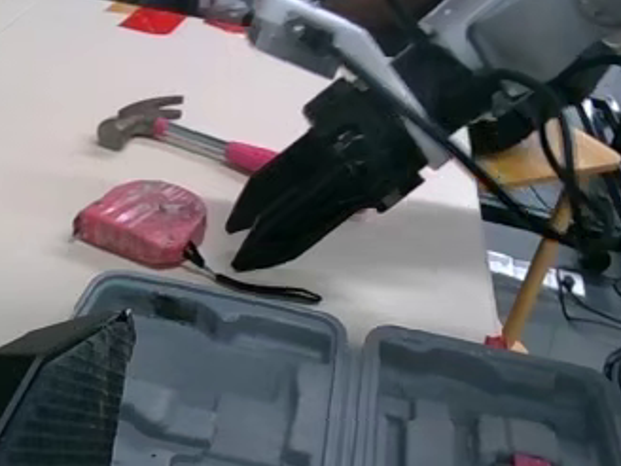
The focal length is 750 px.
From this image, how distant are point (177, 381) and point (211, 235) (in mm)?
126

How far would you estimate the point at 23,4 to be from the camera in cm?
65.2

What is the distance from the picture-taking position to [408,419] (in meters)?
0.307

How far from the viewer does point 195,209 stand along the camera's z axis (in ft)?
1.340

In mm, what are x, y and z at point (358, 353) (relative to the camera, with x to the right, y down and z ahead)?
(23, 56, 343)

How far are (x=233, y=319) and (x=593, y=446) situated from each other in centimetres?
16.5

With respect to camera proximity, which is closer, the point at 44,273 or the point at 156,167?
the point at 44,273

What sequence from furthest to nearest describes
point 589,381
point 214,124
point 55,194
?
1. point 214,124
2. point 55,194
3. point 589,381

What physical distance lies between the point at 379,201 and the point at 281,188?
0.049 metres

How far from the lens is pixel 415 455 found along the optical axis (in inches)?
11.27

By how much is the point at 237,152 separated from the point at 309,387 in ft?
0.693

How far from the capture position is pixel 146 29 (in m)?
0.654

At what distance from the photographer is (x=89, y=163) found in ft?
1.477

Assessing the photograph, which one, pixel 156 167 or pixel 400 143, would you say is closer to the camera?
pixel 400 143

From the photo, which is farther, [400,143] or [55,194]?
[55,194]

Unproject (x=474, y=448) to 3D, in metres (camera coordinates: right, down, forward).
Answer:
(0.068, 0.088, 0.301)

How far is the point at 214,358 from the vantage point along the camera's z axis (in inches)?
12.50

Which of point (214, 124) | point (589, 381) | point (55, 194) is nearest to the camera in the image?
point (589, 381)

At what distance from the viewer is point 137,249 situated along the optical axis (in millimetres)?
380

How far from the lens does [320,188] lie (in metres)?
0.346

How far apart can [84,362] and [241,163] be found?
401mm

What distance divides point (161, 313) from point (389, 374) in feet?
0.345

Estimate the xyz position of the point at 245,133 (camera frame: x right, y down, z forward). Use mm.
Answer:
(-44, -67, 520)
